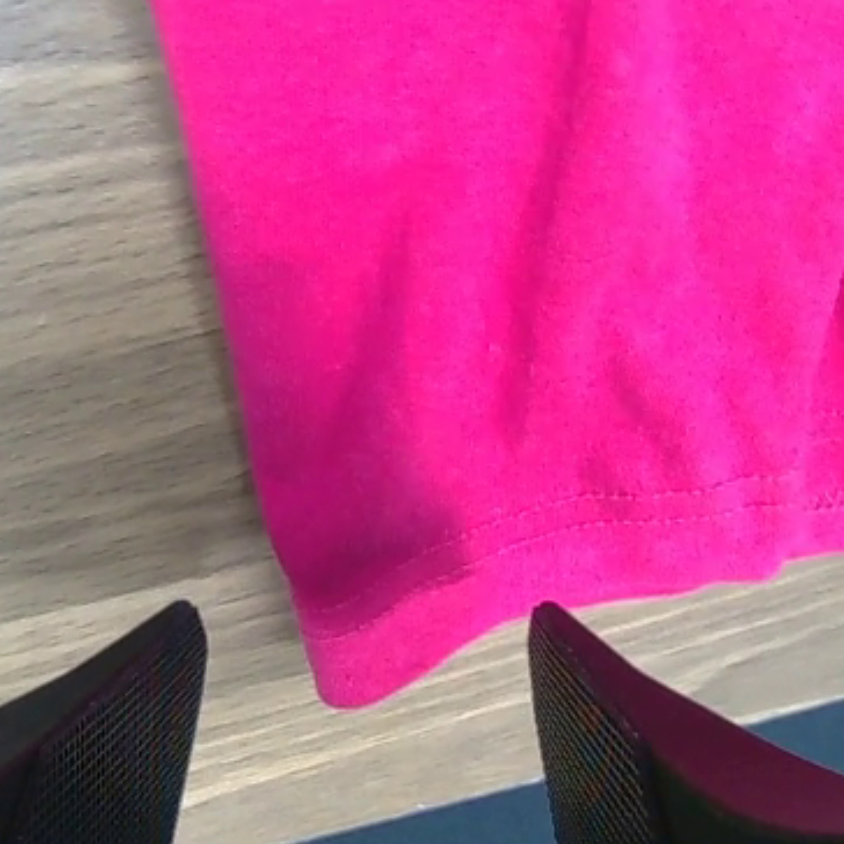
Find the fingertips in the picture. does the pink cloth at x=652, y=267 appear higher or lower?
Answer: higher
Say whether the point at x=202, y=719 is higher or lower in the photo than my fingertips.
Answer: lower
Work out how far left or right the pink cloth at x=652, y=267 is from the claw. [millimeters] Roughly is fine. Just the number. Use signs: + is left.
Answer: -44
